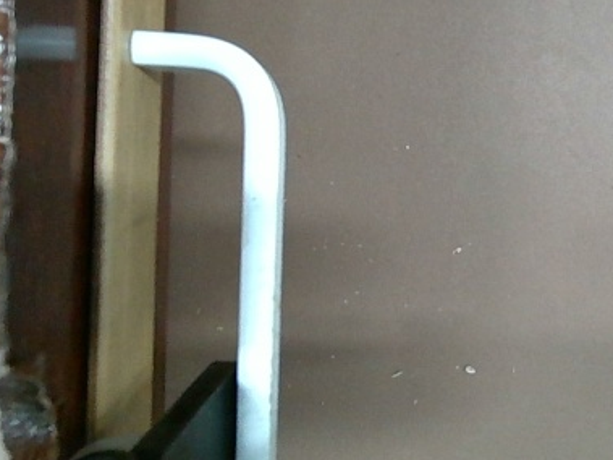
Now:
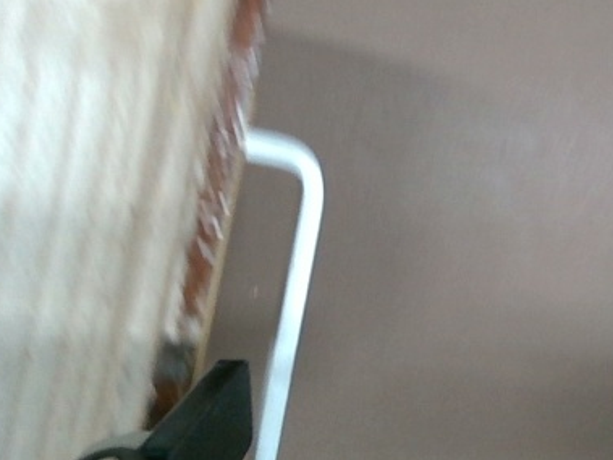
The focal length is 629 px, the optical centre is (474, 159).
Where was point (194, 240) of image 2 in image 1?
moved
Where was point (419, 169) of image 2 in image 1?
out of view
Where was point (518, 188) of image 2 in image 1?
out of view
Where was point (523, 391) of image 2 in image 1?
out of view
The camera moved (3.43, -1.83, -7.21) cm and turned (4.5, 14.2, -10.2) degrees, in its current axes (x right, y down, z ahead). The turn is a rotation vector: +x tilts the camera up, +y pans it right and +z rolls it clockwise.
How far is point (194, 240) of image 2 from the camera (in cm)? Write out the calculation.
Same point in image 1: it moved, so can't triangulate
Depth ~ 17.4 cm
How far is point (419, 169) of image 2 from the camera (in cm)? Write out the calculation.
Same point in image 1: out of view, so can't triangulate
Depth ~ 37.0 cm
